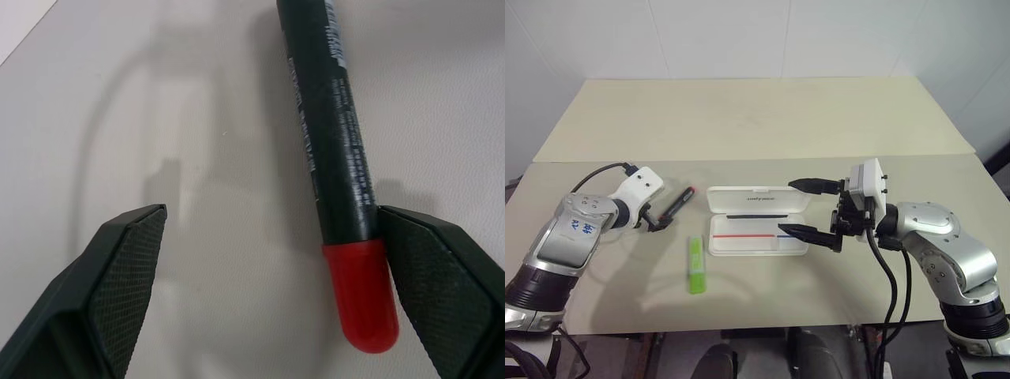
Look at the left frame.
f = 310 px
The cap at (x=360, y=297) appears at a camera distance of 0.090 metres.
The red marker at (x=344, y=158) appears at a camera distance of 0.095 metres.
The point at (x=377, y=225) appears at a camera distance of 0.094 metres.
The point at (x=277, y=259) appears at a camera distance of 0.111 metres.
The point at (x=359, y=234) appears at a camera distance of 0.092 metres.
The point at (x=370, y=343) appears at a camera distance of 0.089 metres.
